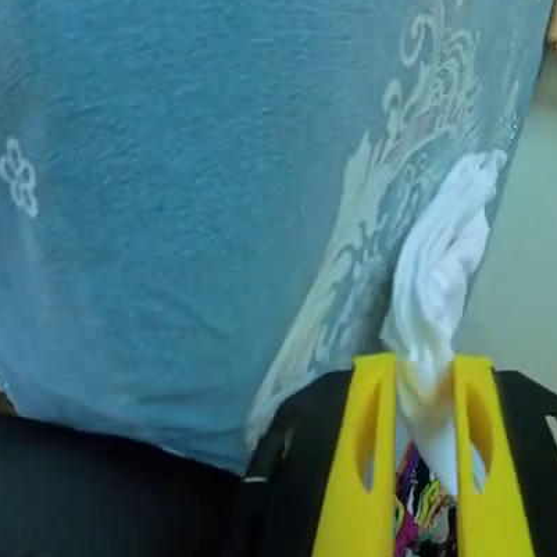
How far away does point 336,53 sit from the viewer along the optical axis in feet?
0.586

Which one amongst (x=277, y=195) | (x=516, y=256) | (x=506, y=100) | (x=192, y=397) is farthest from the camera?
(x=516, y=256)

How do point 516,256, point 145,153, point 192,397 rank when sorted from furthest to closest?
point 516,256
point 192,397
point 145,153

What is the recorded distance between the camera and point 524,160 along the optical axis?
4.600 ft

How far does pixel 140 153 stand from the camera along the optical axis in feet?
0.473

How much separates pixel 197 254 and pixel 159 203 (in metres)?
0.029

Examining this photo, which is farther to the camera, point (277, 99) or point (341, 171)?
point (341, 171)

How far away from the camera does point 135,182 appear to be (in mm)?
150

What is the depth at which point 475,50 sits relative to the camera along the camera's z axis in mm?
418

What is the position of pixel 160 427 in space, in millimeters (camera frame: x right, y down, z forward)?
(-82, 91, 246)

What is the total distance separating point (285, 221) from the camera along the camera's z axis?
0.198m

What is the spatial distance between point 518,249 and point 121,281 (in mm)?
1821

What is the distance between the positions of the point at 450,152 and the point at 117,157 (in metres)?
0.470

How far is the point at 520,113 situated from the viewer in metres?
1.126

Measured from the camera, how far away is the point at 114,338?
200 mm

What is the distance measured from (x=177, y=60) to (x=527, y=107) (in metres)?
1.550

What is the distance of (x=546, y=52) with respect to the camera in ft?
3.640

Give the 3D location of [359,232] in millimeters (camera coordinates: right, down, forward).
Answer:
(60, -36, 299)

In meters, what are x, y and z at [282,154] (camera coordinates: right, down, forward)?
(0.000, -0.055, 0.177)

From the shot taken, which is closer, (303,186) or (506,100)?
(303,186)

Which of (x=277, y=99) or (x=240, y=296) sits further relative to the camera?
(x=240, y=296)

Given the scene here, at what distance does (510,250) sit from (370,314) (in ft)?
5.109

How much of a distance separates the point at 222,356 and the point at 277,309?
0.039m
